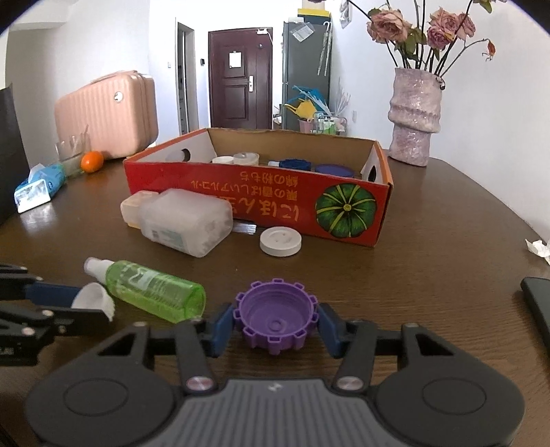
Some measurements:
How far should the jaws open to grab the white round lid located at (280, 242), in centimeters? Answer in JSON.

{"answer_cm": 4.0}

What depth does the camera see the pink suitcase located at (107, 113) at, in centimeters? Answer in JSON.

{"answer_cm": 48.0}

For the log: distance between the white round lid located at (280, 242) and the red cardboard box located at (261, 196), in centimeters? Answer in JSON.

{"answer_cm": 5.2}

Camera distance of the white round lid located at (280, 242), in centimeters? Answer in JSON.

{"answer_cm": 24.5}

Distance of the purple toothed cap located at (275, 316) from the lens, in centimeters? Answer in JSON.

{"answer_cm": 15.0}

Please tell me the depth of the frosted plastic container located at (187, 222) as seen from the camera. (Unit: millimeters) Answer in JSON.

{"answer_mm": 222}

